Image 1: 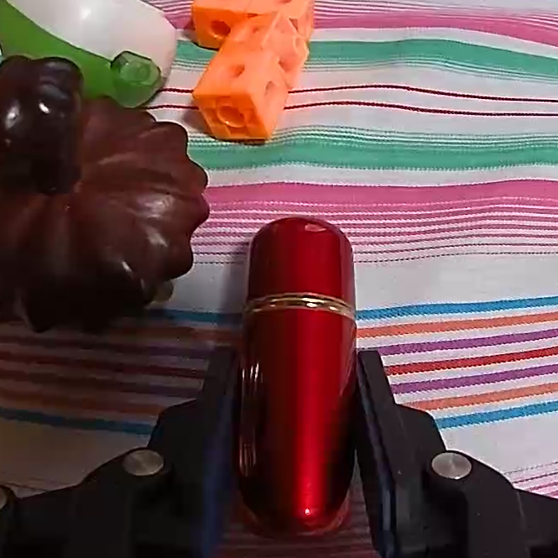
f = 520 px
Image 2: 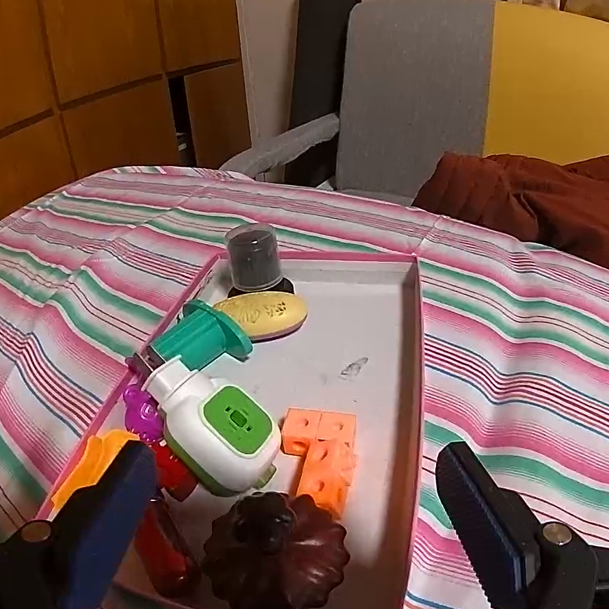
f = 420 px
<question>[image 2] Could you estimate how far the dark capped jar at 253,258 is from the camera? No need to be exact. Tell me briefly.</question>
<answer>That's 0.33 m.</answer>
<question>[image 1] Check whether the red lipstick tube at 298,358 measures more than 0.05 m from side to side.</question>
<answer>no</answer>
